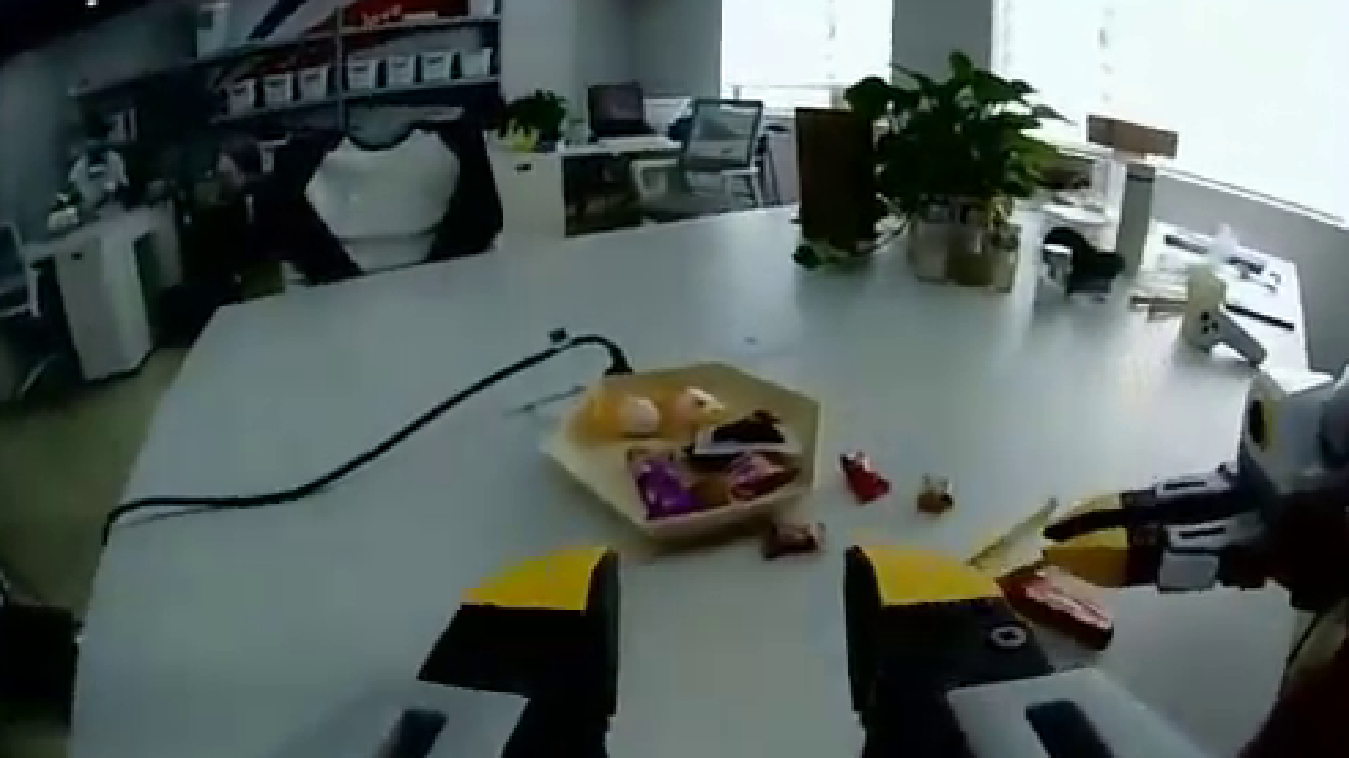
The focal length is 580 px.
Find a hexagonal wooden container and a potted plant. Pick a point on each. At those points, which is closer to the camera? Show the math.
Hexagonal wooden container: pixel (589, 455), depth ~ 42.2 cm
Potted plant: pixel (959, 151), depth ~ 84.6 cm
Comparison: 42.2 < 84.6
Answer: hexagonal wooden container
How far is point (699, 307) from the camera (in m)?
0.757
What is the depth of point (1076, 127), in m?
2.111
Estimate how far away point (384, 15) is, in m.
3.773
